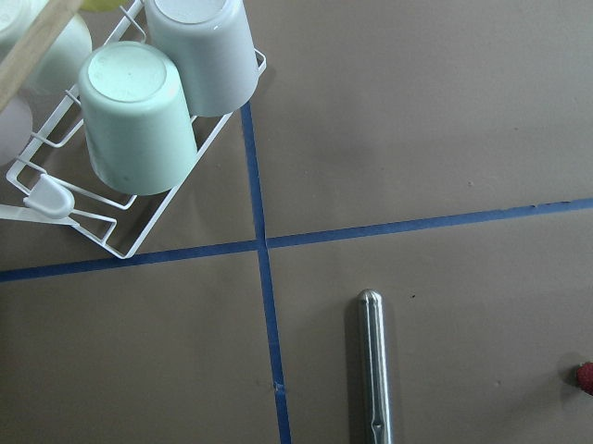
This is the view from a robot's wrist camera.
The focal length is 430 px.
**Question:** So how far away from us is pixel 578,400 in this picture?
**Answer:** about 40.8 centimeters

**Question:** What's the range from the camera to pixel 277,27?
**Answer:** about 41.1 centimeters

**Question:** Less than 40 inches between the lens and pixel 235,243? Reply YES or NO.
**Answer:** YES

